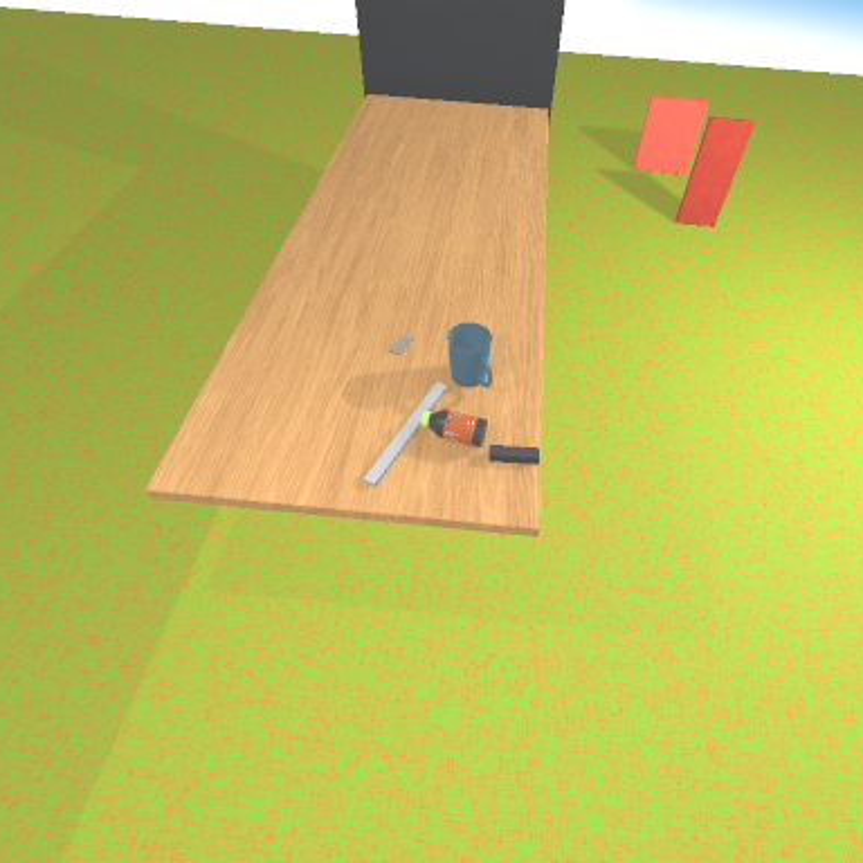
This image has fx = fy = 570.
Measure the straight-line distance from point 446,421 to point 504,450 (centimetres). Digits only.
12

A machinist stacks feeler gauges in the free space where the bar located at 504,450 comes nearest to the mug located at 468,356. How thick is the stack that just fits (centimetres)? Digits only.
13

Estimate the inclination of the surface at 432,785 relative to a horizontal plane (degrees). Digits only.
0

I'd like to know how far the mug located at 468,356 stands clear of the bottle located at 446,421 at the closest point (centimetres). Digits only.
8

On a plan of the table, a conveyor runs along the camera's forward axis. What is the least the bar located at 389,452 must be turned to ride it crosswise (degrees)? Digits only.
61

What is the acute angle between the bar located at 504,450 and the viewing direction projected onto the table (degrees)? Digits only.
83

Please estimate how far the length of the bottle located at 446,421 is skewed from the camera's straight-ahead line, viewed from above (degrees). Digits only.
69

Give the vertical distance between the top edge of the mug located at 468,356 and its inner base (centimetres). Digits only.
10

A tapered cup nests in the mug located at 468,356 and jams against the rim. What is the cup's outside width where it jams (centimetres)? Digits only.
8

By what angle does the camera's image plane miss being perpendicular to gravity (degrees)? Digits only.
40

